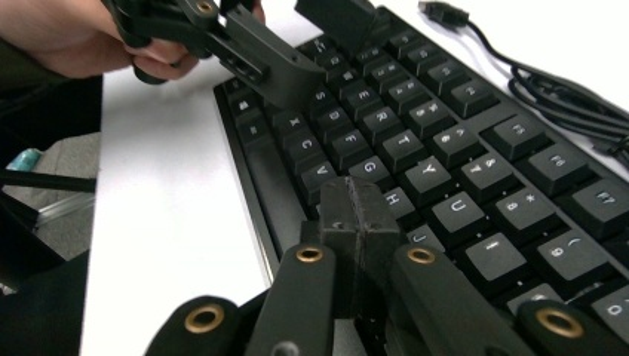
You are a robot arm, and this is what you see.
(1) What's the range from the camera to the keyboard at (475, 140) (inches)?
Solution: 5.1 inches
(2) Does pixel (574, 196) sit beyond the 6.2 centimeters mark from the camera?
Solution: Yes
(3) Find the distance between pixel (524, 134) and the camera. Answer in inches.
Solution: 4.9 inches
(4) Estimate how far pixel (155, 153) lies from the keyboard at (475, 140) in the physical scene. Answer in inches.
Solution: 7.3 inches
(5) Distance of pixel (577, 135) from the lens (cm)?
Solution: 14.3 centimeters
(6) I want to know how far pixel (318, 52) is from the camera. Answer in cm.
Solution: 19.7 centimeters
